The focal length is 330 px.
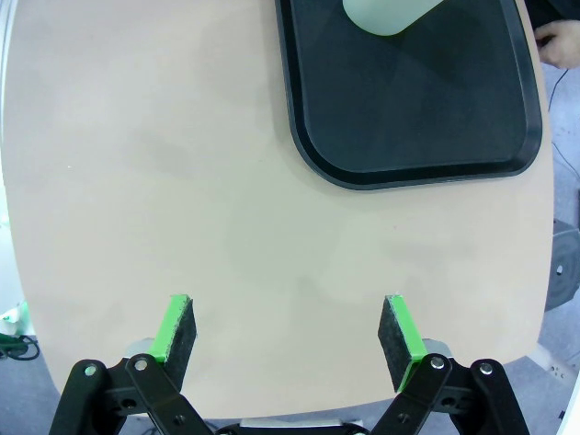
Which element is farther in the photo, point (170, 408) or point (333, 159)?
point (333, 159)

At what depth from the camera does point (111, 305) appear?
11.39 inches

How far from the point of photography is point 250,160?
0.28 m

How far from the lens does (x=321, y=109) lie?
27.1cm

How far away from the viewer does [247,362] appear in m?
0.30

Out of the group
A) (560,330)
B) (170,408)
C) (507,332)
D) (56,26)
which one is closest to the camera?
(170,408)

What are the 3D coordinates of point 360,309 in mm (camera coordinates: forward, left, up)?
(303, -67, -87)

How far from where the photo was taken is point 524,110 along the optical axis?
28.0cm

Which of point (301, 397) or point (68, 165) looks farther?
point (301, 397)

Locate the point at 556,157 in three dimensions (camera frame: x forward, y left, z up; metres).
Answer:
(1.170, -1.237, 0.287)

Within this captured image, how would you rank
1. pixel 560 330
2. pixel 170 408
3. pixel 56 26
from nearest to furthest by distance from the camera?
pixel 170 408 < pixel 56 26 < pixel 560 330

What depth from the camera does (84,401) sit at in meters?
0.07

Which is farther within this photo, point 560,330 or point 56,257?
point 560,330

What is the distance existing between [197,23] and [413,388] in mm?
312

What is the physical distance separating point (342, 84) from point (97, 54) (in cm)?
23.5

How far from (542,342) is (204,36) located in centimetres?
190.8

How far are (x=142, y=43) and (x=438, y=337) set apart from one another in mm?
416

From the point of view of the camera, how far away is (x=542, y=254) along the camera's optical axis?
0.31 m

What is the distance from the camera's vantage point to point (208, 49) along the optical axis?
26.4 cm

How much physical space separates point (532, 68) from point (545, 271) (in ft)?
0.78

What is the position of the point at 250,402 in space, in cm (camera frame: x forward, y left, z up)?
(31.3, 4.2, -19.5)

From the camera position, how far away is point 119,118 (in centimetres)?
26.8

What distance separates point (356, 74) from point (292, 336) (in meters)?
0.25
